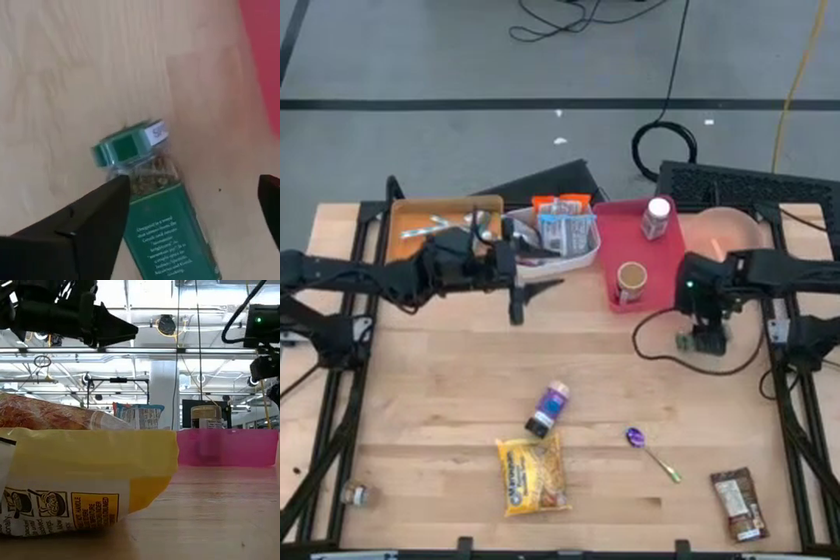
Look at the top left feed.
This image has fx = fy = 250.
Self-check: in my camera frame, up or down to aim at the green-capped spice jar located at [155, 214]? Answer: down
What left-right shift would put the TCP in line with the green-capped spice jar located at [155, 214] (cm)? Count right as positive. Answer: -2
